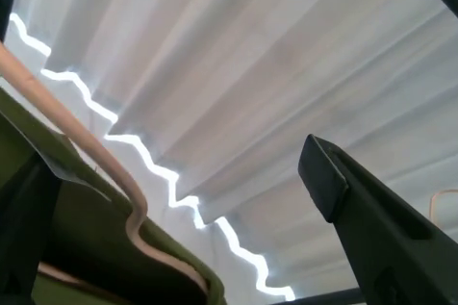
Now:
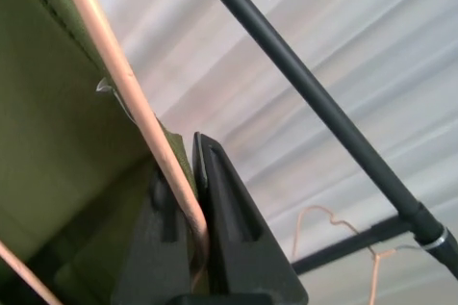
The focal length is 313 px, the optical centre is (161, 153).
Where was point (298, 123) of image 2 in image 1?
[417, 78]
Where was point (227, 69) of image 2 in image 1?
[323, 17]
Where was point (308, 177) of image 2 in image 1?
[424, 143]
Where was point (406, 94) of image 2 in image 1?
out of view
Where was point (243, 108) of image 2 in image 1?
[342, 63]
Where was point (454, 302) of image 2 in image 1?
out of view
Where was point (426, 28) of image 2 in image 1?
out of view
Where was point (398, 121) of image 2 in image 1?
out of view
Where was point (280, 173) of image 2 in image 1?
[386, 139]
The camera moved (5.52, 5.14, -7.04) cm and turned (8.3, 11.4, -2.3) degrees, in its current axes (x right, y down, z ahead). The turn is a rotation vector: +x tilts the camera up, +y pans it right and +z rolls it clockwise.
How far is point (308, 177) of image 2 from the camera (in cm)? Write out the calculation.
In image 1: (424, 143)
Lens distortion: too large to triangulate
Depth ≈ 106.4 cm
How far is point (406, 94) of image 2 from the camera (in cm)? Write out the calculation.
In image 1: out of view, so can't triangulate
Depth ≈ 87.3 cm
